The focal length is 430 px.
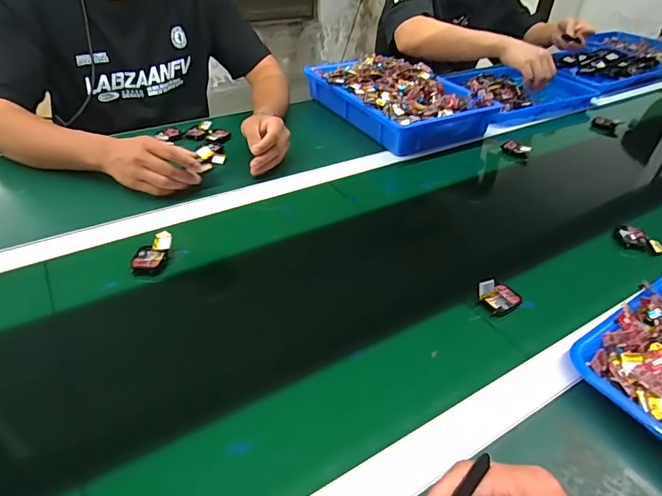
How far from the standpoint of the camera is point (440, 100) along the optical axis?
85.7cm

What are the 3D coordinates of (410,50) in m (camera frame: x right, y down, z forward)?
(0.188, -0.465, 1.022)

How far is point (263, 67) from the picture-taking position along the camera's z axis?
2.973 ft

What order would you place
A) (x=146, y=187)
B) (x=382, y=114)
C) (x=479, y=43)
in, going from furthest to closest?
(x=479, y=43) > (x=382, y=114) > (x=146, y=187)

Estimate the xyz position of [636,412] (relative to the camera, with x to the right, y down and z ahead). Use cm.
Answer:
(26.3, 14.1, 37.3)

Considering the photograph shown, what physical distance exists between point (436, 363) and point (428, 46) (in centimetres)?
81.6

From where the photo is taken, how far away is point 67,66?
2.562 feet

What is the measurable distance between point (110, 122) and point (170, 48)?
7.51 inches

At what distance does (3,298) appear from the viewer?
592 mm

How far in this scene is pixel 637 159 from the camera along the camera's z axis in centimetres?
157.9

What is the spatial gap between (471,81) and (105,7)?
76.1 centimetres

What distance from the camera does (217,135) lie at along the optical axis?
2.595 feet

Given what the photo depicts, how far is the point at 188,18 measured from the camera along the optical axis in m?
0.869

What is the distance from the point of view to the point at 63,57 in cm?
77.3

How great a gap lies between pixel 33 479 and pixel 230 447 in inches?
21.15

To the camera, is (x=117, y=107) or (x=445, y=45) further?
(x=445, y=45)

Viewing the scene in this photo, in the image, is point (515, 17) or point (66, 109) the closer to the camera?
point (66, 109)

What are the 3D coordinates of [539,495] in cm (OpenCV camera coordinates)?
(12.6, 14.9, 26.1)

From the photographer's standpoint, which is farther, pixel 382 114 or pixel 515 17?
pixel 515 17

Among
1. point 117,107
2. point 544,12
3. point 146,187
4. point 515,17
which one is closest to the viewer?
point 146,187

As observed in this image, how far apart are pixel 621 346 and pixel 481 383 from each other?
0.477ft

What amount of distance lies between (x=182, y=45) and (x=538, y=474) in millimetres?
913

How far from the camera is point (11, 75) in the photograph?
0.728 metres
